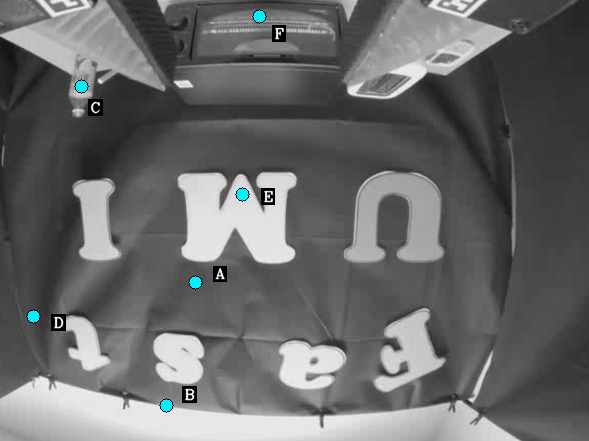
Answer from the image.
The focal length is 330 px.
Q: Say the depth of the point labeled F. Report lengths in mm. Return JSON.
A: {"estimate_mm": 457}
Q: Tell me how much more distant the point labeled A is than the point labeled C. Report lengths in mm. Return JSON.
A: {"estimate_mm": 427}
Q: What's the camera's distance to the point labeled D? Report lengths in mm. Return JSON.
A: {"estimate_mm": 970}
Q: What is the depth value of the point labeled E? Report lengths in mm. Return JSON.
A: {"estimate_mm": 949}
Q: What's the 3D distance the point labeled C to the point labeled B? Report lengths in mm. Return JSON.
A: {"estimate_mm": 1369}
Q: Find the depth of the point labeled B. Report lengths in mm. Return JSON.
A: {"estimate_mm": 1087}
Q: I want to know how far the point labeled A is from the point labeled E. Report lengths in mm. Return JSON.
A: {"estimate_mm": 364}
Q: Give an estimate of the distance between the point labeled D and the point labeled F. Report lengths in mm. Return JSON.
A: {"estimate_mm": 1436}
